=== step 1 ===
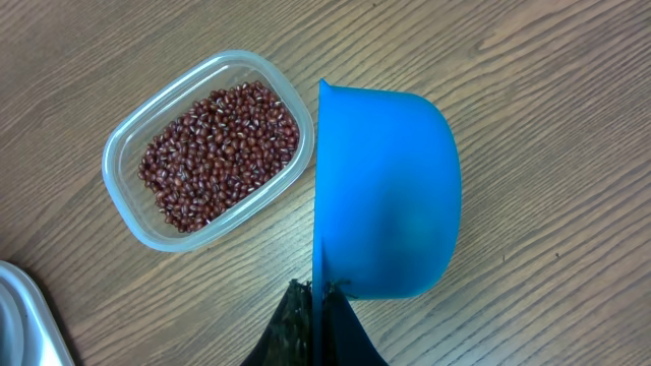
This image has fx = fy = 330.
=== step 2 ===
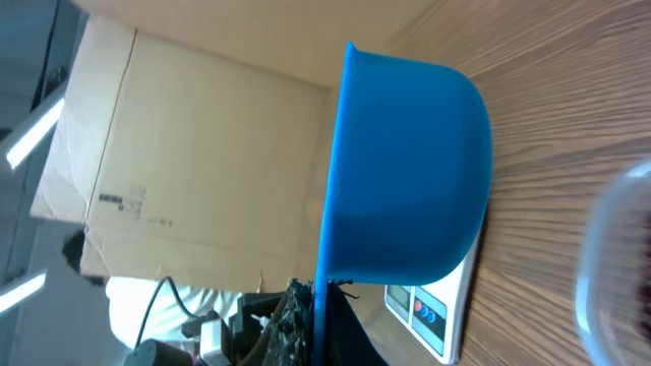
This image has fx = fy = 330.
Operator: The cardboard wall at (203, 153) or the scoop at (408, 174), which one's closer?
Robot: The nearer to the camera, of the scoop at (408, 174) and the cardboard wall at (203, 153), is the scoop.
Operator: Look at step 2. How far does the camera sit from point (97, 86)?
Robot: The camera is separated from point (97, 86) by 96 centimetres.
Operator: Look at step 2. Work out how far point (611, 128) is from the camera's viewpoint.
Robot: The distance from the camera to point (611, 128) comes out to 24 centimetres.
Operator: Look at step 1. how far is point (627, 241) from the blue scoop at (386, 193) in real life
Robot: As the crow flies, the blue scoop at (386, 193) to point (627, 241) is 30 centimetres.
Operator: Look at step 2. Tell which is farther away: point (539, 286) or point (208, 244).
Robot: Of point (539, 286) and point (208, 244), the more remote from the camera is point (208, 244).
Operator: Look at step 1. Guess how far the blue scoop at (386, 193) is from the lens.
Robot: The distance from the camera to the blue scoop at (386, 193) is 10 centimetres.
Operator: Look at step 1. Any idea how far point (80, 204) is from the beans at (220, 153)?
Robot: The 3D distance between point (80, 204) and the beans at (220, 153) comes to 18 centimetres.
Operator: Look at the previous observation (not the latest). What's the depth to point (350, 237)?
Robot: The z-distance from the camera to point (350, 237) is 9 centimetres.
